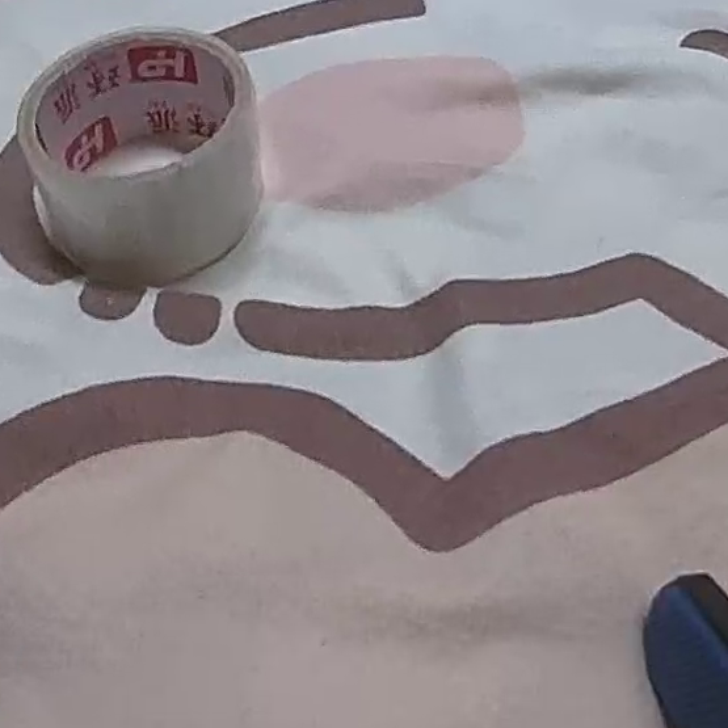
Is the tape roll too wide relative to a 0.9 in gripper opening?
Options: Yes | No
Yes
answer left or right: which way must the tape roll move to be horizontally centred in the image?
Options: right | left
right
